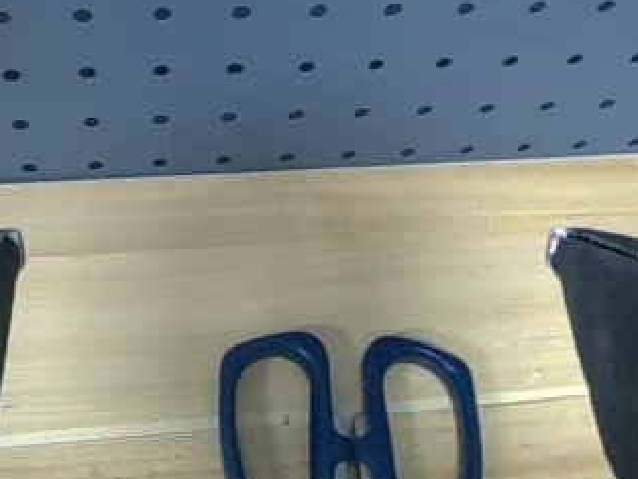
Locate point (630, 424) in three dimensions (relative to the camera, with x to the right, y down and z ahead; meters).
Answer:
(0.034, 0.020, 0.094)

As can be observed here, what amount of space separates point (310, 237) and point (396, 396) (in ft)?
0.21

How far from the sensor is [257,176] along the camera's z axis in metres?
0.30

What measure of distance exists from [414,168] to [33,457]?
17.2 centimetres

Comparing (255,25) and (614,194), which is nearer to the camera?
(255,25)

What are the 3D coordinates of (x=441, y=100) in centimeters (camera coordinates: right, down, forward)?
(4.7, -5.5, 32.1)

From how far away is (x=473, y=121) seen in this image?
33.5 cm

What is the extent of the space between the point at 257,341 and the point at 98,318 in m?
0.05

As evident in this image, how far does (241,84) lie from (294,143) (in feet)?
0.13

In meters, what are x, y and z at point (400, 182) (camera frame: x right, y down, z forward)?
(0.030, -0.022, 0.310)

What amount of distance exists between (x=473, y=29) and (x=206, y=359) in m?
0.15

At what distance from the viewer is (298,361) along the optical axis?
0.878 ft

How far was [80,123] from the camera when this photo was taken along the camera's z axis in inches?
11.30

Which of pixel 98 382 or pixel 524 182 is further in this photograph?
pixel 524 182

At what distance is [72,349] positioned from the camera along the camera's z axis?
0.853 feet

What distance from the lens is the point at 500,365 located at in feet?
0.93

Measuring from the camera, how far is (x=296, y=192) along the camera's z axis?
0.30m

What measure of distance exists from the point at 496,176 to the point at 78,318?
0.17 metres

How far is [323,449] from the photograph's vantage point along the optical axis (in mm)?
250

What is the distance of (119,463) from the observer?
245mm
